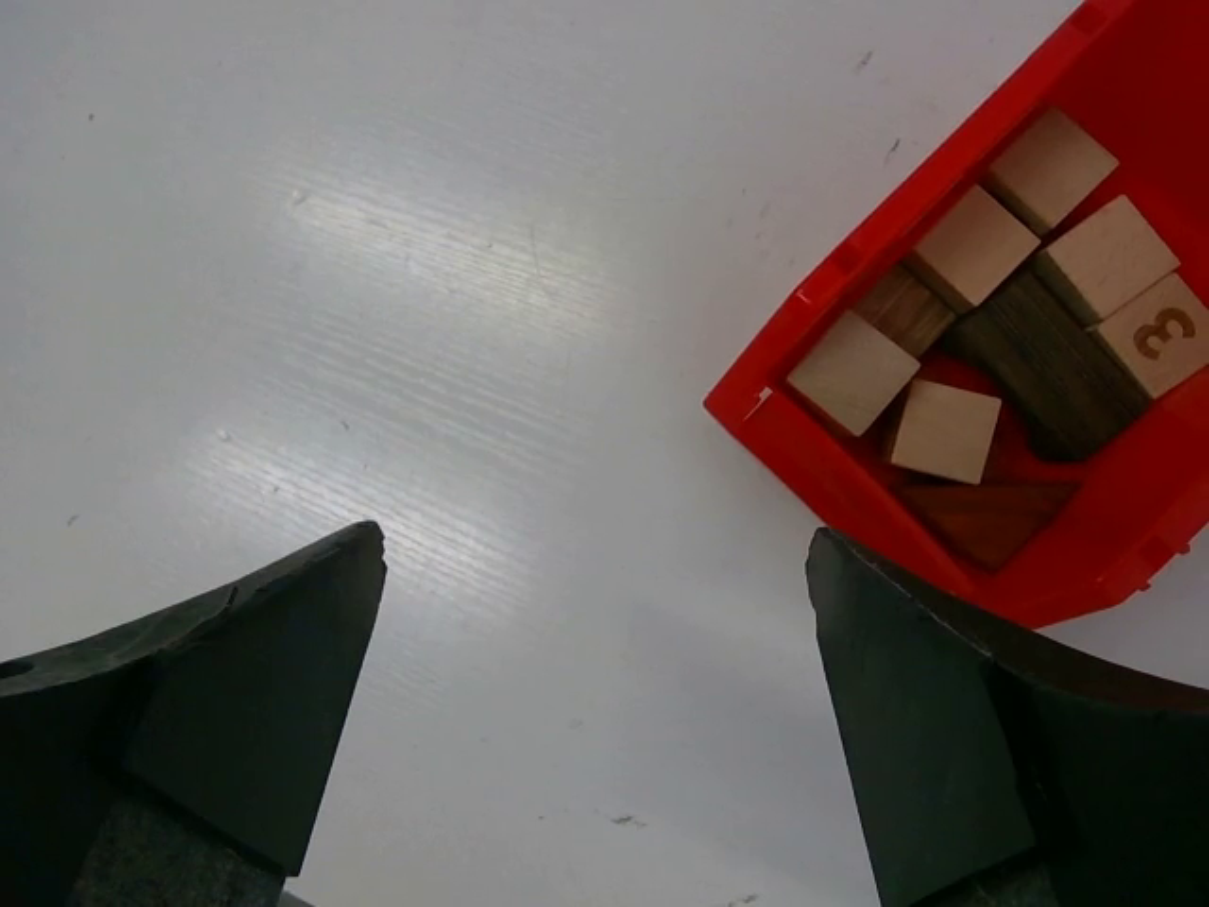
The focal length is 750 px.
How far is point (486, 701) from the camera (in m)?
0.301
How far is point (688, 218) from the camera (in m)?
0.289
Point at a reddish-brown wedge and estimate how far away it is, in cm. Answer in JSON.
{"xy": [983, 516], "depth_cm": 24.6}
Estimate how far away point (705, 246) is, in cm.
28.8
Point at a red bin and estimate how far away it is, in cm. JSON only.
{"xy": [888, 454], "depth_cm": 25.3}
